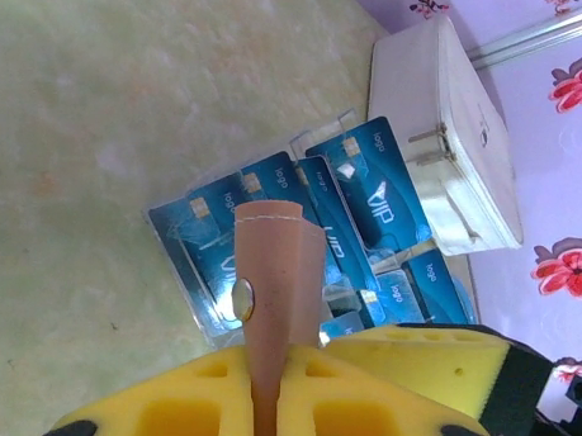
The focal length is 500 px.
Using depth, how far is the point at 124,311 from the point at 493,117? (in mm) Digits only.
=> 601
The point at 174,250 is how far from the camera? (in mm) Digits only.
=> 284
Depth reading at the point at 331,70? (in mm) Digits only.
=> 525
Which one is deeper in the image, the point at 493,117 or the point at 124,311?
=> point at 493,117
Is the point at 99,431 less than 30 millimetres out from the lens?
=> no
